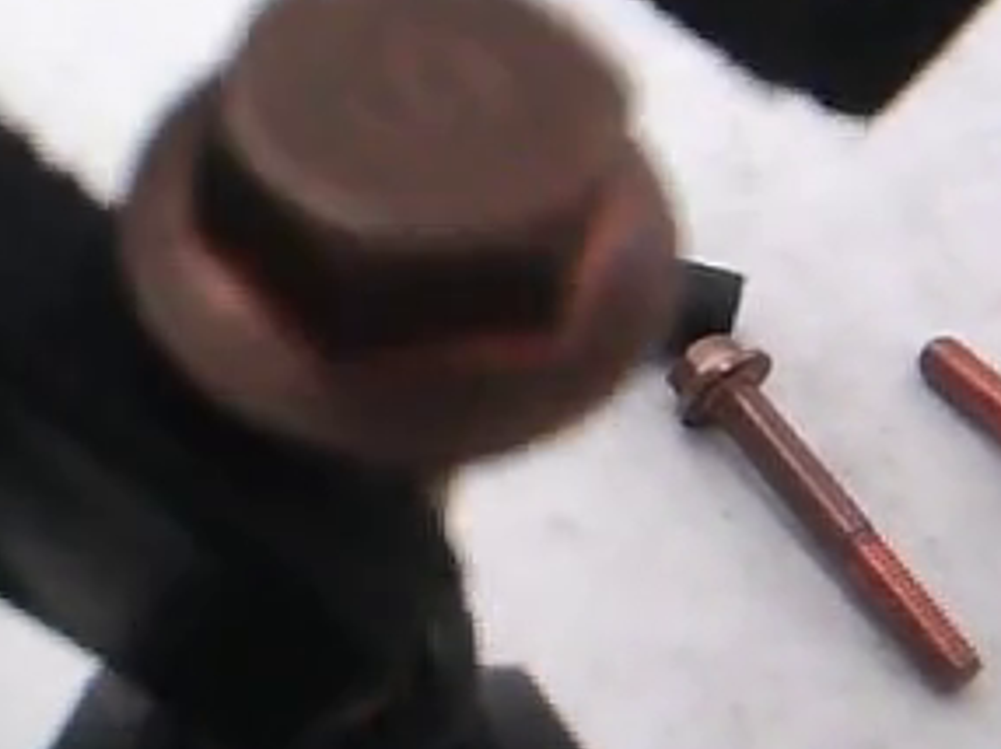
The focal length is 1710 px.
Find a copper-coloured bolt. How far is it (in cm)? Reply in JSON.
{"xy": [719, 376], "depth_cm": 31.9}
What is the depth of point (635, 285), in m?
0.06
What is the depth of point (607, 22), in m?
0.41
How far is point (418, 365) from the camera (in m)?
0.06
